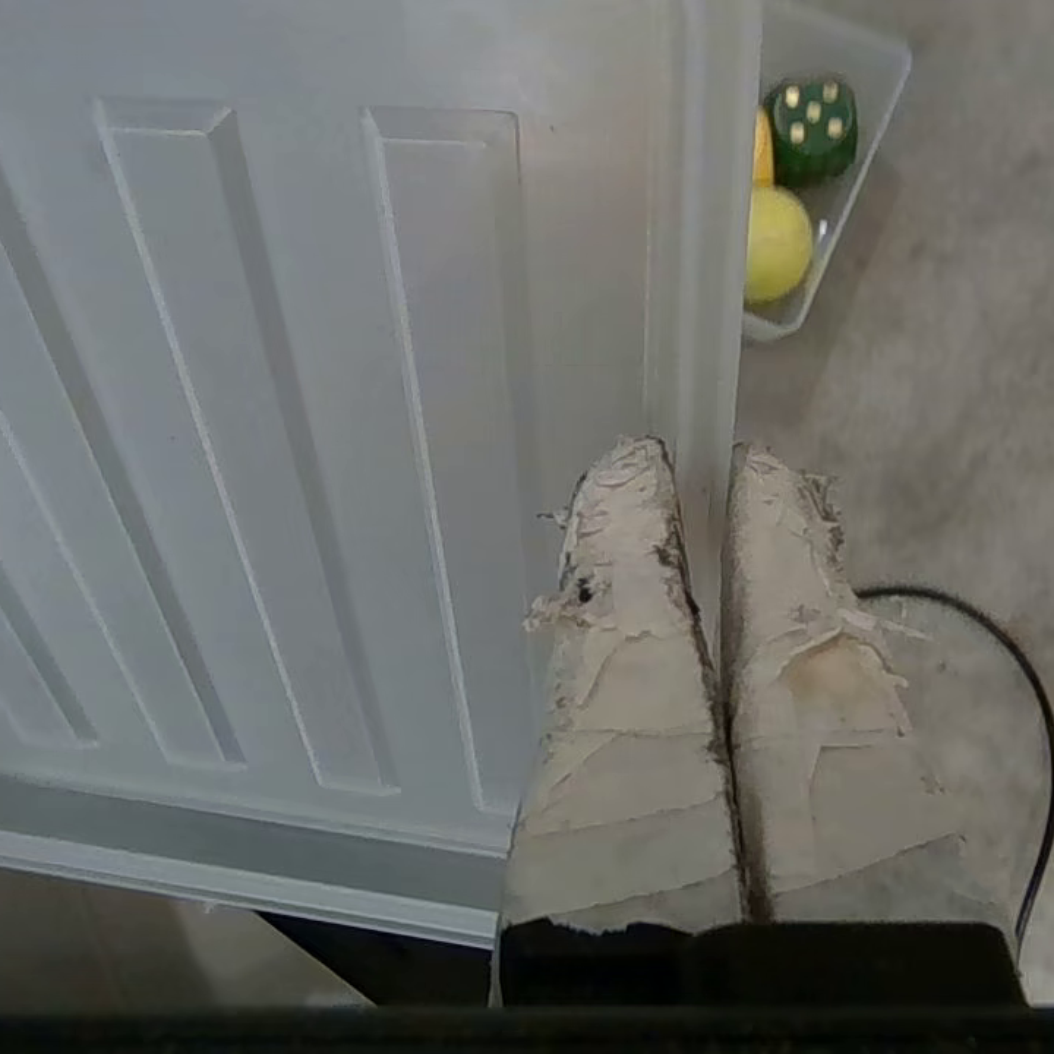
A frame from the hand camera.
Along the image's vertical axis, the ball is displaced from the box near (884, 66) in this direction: down.
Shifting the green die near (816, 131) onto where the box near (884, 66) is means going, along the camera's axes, 3cm to the right, 3cm up and 2cm back.
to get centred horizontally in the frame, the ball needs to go left.
